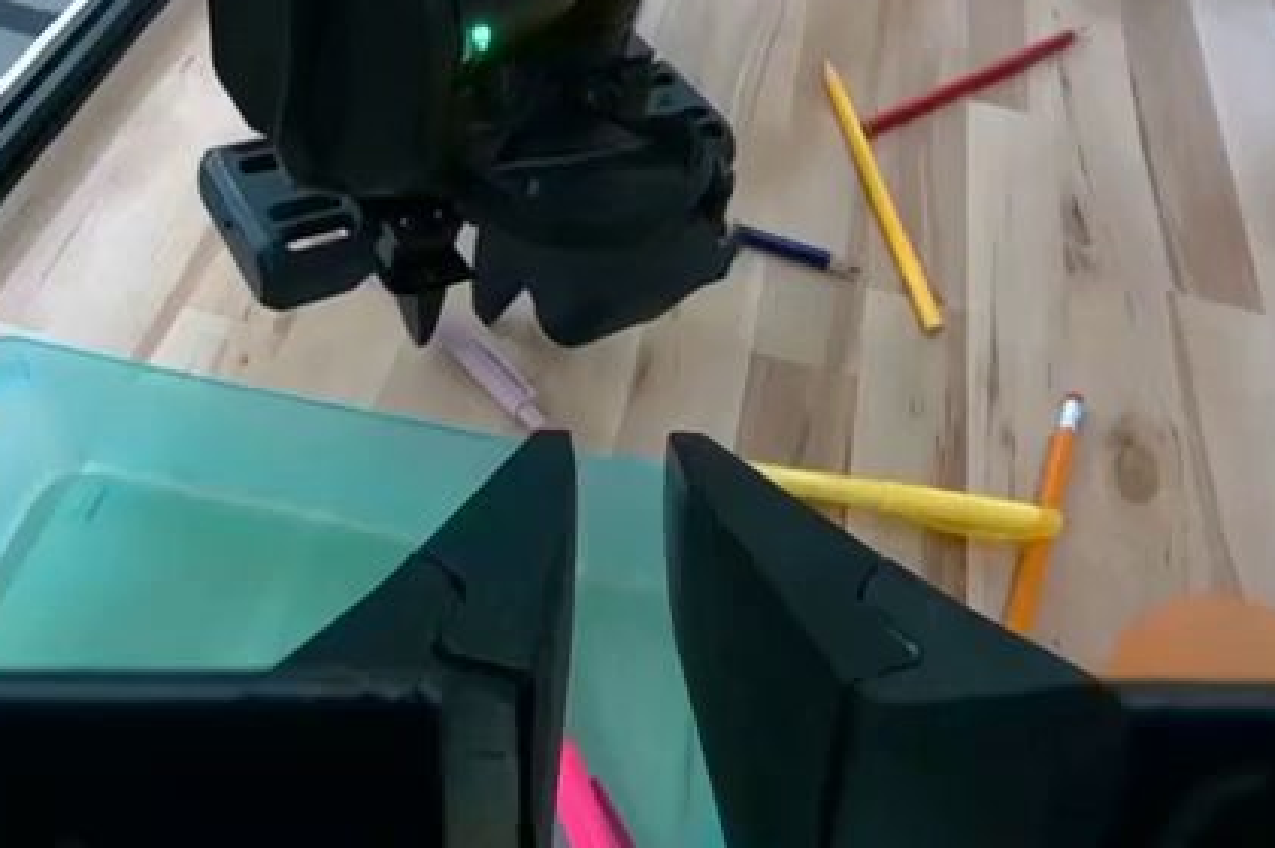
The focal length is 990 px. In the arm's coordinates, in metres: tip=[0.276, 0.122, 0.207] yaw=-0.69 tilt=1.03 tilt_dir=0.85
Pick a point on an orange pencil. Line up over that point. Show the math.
Orange pencil: at (1028, 589)
Spot straight below the gripper: below the picture
Error right in the picture ≈ 0.170 m
Error up in the picture ≈ 0.085 m
Picture right, in the arm's axes = (cos(yaw), sin(yaw)) = (cos(-0.69), sin(-0.69)) = (0.771, -0.637)
Picture up, in the arm's axes = (-sin(yaw), cos(yaw)) = (0.637, 0.771)
Move = error right · picture right + error up · picture up = 0.170 · (0.771, -0.637) + 0.085 · (0.637, 0.771) = (0.185, -0.043) m
Target = tip + move = (0.276, 0.122) + (0.185, -0.043) = (0.461, 0.079) m
Distance to move = √(0.185² + (-0.043)²) = 0.190 m
Lined up to begin with (within 0.02 m)? 0.190 ≥ 0.02, so no
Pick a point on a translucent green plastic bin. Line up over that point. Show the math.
Translucent green plastic bin: at (119, 513)
Spot straight below the gripper: below the picture
Error right in the picture ≈ -0.144 m
Error up in the picture ≈ 0.101 m
Picture right, in the arm's axes = (cos(yaw), sin(yaw)) = (cos(-0.69), sin(-0.69)) = (0.771, -0.637)
Picture up, in the arm's axes = (-sin(yaw), cos(yaw)) = (0.637, 0.771)
Move = error right · picture right + error up · picture up = -0.144 · (0.771, -0.637) + 0.101 · (0.637, 0.771) = (-0.047, 0.170) m
Target = tip + move = (0.276, 0.122) + (-0.047, 0.170) = (0.229, 0.292) m
Distance to move = √((-0.047)² + 0.170²) = 0.176 m
Lined up to begin with (within 0.02 m)? 0.176 ≥ 0.02, so no
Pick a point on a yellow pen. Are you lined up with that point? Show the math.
Yellow pen: at (958, 513)
Spot straight below the gripper: below the picture
Error right in the picture ≈ 0.146 m
Error up in the picture ≈ 0.108 m
Picture right, in the arm's axes = (cos(yaw), sin(yaw)) = (cos(-0.69), sin(-0.69)) = (0.771, -0.637)
Picture up, in the arm's axes = (-sin(yaw), cos(yaw)) = (0.637, 0.771)
Move = error right · picture right + error up · picture up = 0.146 · (0.771, -0.637) + 0.108 · (0.637, 0.771) = (0.181, -0.010) m
Target = tip + move = (0.276, 0.122) + (0.181, -0.010) = (0.457, 0.112) m
Distance to move = √(0.181² + (-0.010)²) = 0.181 m
Lined up (within 0.02 m)? 0.181 ≥ 0.02, so no
